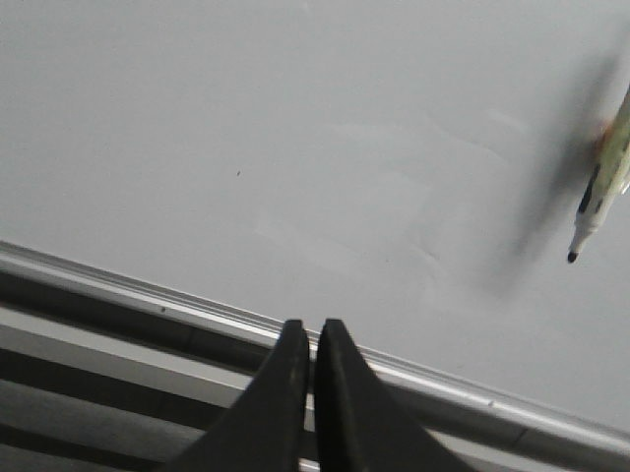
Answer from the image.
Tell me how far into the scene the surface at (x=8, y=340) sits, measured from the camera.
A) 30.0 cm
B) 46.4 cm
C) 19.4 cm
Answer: A
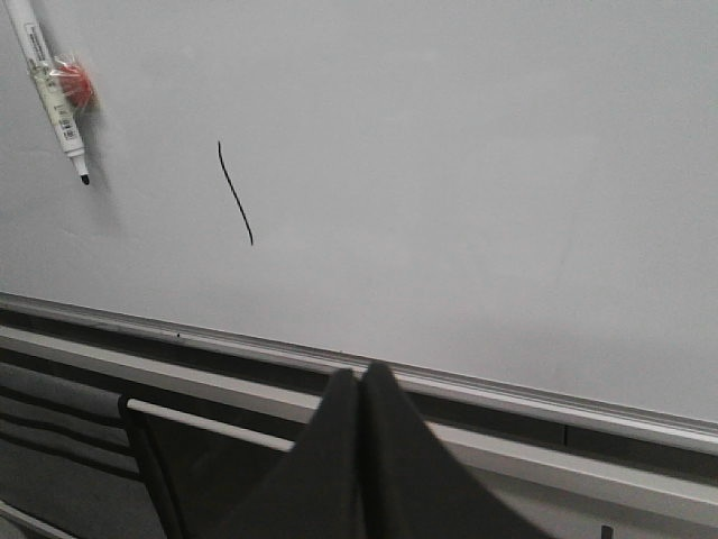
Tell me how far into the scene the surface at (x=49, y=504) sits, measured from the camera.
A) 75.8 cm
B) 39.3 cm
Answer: A
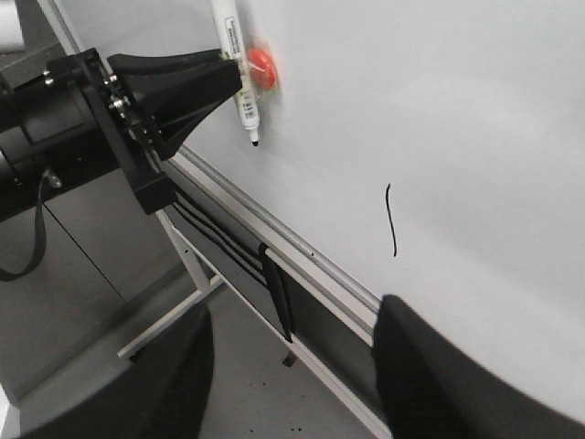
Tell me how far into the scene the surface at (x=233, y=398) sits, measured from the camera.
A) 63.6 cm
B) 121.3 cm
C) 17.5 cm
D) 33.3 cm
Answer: B
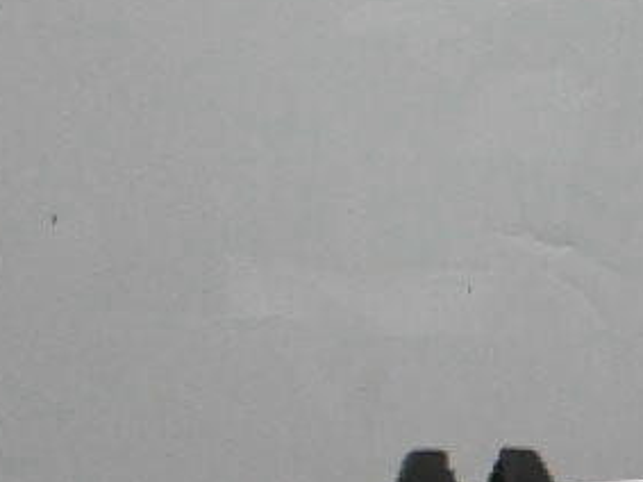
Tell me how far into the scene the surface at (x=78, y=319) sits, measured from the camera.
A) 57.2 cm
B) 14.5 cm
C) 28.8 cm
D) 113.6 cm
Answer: C
